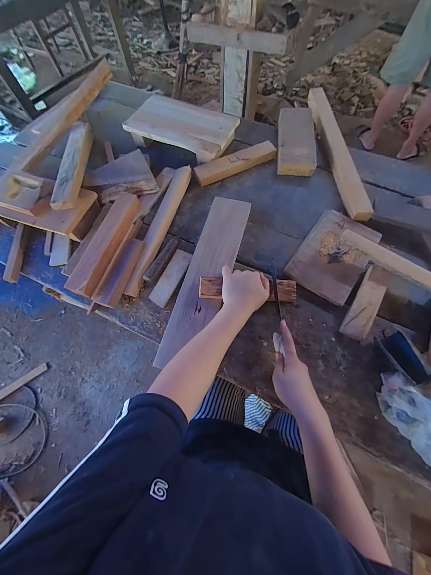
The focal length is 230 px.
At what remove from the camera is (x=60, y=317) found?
1325 mm

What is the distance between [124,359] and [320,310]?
103.5 cm

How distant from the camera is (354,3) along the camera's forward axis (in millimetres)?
1503

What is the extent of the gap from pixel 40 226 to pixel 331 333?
779 millimetres

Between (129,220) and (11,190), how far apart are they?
0.318 m

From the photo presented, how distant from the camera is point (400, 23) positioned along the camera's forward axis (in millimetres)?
1471

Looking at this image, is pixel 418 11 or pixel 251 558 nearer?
pixel 251 558

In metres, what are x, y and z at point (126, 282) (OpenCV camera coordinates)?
(-0.217, -0.013, 0.560)

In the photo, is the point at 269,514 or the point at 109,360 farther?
the point at 109,360

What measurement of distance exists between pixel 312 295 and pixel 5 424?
1.526m

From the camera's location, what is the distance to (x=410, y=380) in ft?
1.354

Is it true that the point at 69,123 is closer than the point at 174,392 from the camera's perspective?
No

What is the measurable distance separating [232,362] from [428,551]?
123.7 centimetres

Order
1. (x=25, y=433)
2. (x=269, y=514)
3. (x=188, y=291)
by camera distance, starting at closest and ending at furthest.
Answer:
(x=269, y=514) < (x=188, y=291) < (x=25, y=433)

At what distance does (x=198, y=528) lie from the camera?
7.88 inches

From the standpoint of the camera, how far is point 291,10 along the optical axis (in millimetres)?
1240

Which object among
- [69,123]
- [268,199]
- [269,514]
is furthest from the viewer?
[69,123]

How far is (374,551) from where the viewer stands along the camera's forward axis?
0.305 metres

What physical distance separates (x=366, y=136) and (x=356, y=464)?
85.04 inches

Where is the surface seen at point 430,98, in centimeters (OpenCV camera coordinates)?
(138.7, -122.0, 147.9)

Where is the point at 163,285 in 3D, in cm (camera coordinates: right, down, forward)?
(-12.9, -0.4, 56.4)

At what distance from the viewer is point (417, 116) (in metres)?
1.582

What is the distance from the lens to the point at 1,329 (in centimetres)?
131.3
